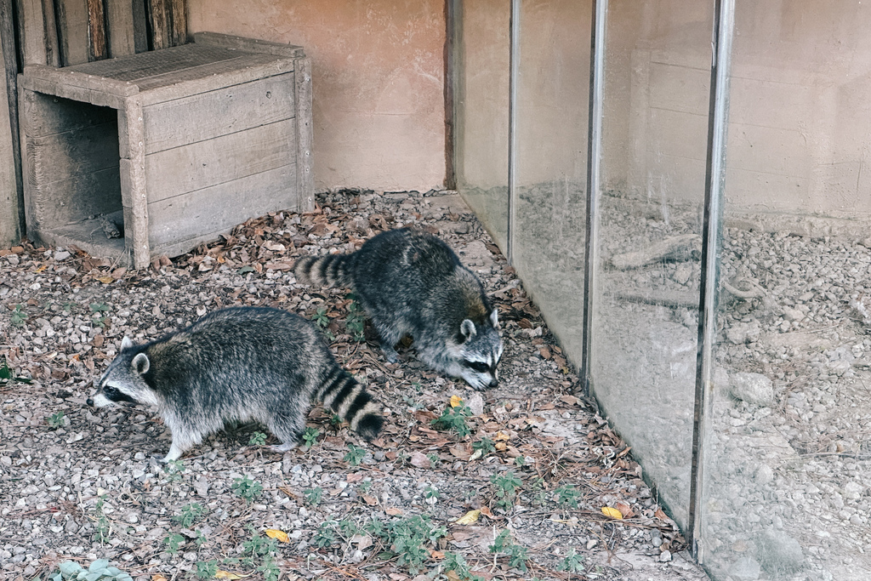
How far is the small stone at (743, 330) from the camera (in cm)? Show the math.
Opposite edges: (726, 335), (760, 330)
Physical size ≈ 10.4 cm
Size in pixels = √((760 - 726)² + (335 - 330)²) = 34 px
Focal length ≈ 1000 px
Distance = focal length × physical size / size in pixels = 1000 × 10.4 / 34 = 305.9 cm
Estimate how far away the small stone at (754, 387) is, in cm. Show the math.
Opposite edges: (730, 389), (773, 389)
Physical size ≈ 13.0 cm
Size in pixels = 773 - 730 = 43 px
Distance = focal length × physical size / size in pixels = 1000 × 13.0 / 43 = 302.3 cm
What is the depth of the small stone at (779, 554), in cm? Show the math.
Opposite edges: (776, 530), (776, 578)
Physical size ≈ 14.2 cm
Size in pixels = 578 - 530 = 48 px
Distance = focal length × physical size / size in pixels = 1000 × 14.2 / 48 = 295.8 cm
